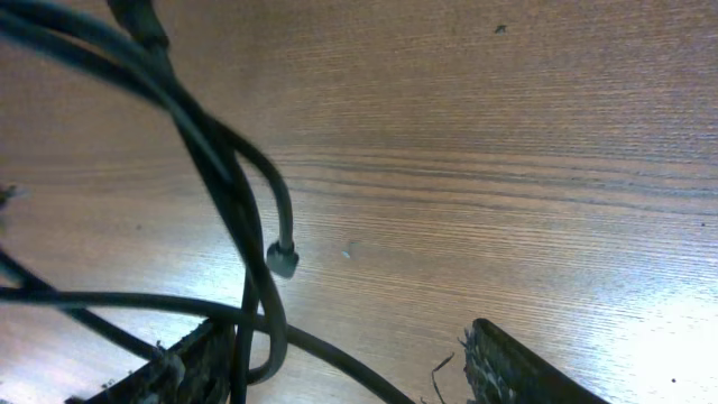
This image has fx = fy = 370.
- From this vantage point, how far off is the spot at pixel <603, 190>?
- approx. 21.9 cm
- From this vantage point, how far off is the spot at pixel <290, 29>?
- approx. 26.6 cm
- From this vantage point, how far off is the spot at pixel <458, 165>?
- approx. 24.7 cm
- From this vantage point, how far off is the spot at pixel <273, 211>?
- approx. 31.2 cm
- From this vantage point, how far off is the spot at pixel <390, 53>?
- approx. 24.4 cm
